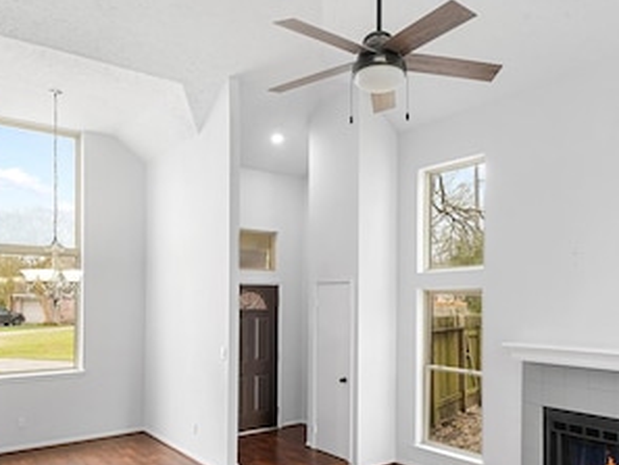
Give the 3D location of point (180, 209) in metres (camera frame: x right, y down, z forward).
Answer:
(-1.47, -0.22, 6.73)

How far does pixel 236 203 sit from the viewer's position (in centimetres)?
580

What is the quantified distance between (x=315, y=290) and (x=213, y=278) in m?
1.22

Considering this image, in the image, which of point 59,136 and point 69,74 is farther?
point 59,136

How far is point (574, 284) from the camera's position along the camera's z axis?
4.53 metres

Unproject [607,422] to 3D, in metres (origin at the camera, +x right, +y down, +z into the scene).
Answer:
(2.32, 1.48, 4.18)

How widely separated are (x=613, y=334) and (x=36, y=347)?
6.21 m

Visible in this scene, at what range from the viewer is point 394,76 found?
2757mm

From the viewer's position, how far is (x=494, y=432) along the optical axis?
4.97 m

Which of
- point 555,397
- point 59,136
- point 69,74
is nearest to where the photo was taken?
point 555,397

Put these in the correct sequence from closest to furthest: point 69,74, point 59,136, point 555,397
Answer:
1. point 555,397
2. point 69,74
3. point 59,136

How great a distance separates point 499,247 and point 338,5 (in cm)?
244

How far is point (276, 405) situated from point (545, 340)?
13.2ft

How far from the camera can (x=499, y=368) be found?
16.5 ft

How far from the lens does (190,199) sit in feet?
21.3

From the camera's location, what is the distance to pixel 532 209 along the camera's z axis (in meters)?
4.90

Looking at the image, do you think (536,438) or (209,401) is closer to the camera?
(536,438)

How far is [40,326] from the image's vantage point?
692 centimetres

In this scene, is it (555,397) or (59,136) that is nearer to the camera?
(555,397)

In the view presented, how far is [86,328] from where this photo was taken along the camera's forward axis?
23.4 feet

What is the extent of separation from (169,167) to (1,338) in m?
2.77

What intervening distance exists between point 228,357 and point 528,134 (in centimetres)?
344

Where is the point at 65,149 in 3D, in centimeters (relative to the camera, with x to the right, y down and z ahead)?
(-298, -97, 737)
